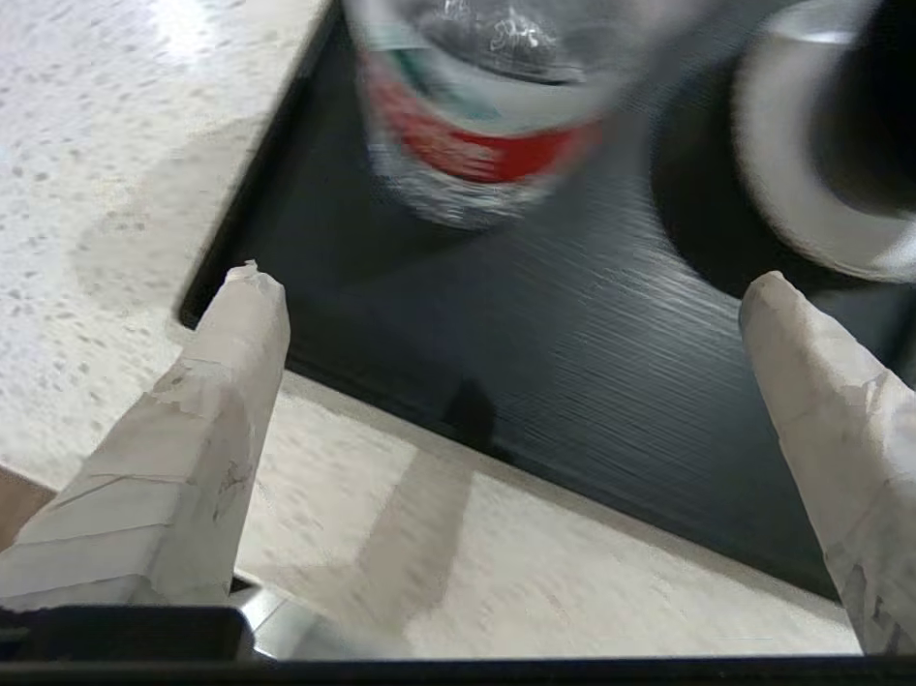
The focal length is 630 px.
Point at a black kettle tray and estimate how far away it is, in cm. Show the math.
Pixel: (534, 334)
Edges: (503, 459), (681, 36)
Apparent span = sqrt((681 - 503)**2 + (459 - 36)**2) = 459 px
Actual span ~ 16.2 cm
Depth = focal length * actual span / apparent span = 630 * 16.2 / 459 = 22.2 cm
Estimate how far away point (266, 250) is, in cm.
20.7
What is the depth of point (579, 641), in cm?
20.7
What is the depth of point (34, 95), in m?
0.209
